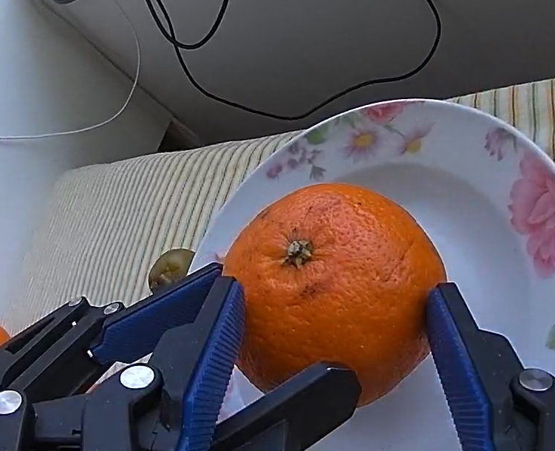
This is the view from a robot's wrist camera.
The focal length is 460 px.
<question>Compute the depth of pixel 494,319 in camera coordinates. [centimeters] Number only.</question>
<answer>15</answer>
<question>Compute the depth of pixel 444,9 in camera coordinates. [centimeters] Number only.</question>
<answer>35</answer>
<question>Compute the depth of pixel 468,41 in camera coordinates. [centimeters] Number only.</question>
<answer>37</answer>
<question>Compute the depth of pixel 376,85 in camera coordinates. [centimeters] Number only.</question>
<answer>47</answer>
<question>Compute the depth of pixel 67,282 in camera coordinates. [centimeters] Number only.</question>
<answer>38</answer>
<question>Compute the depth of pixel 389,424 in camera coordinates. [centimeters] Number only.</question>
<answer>16</answer>
